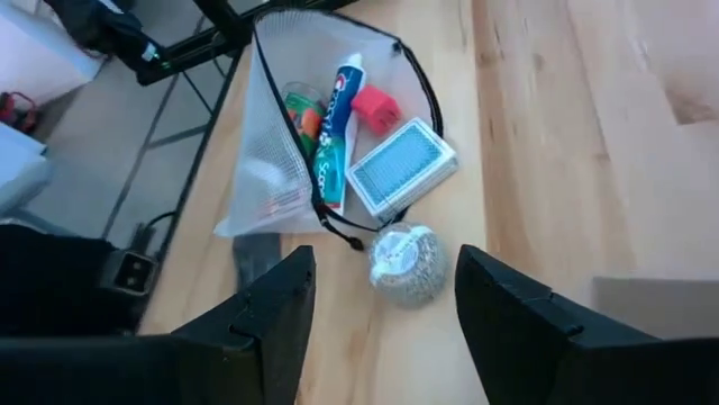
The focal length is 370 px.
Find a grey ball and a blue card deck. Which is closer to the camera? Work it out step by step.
Grey ball: pixel (406, 261), depth ≈ 26.9 cm
Blue card deck: pixel (401, 169), depth ≈ 33.9 cm
Comparison: 26.9 < 33.9
Closer: grey ball
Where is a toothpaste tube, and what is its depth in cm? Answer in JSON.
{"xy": [335, 118], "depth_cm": 38.5}
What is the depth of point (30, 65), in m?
3.049
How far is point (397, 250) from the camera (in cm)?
27.7
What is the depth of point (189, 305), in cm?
40.4
